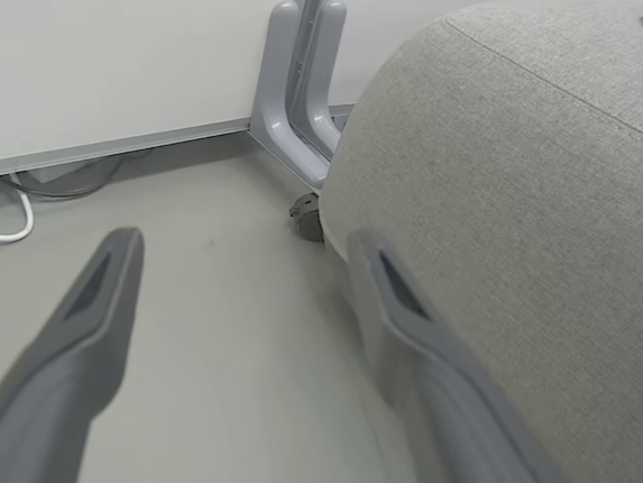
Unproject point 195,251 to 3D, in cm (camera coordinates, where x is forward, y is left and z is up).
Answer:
(63.4, 14.6, -1.1)

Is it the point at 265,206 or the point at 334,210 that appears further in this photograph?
the point at 265,206

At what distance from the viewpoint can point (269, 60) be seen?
68.5 cm

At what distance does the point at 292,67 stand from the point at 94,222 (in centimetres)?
33.4

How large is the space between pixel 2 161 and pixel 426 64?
1.460 feet

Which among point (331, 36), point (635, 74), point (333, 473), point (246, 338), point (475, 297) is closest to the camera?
point (635, 74)

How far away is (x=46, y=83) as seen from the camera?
0.53m

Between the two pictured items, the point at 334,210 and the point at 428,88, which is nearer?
the point at 428,88

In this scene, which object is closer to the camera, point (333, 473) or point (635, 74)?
point (635, 74)

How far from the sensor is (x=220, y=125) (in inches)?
28.02

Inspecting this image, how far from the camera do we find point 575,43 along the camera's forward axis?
375 millimetres

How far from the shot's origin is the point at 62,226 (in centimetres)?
60.8

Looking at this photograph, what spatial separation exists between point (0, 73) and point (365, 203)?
0.37 metres

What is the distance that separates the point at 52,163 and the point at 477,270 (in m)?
0.47

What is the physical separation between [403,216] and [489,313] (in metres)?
0.10

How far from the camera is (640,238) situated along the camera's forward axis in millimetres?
312

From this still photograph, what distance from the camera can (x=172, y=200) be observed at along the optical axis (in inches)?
27.18

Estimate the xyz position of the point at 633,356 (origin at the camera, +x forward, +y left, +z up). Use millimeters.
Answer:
(321, -172, -63)

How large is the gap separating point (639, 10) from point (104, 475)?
561 mm

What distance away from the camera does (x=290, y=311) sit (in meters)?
0.60

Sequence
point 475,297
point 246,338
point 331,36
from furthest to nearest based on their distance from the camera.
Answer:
1. point 331,36
2. point 246,338
3. point 475,297

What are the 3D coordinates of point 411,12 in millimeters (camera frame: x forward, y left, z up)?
(787, -131, 331)

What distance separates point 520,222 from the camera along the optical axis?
36.0cm
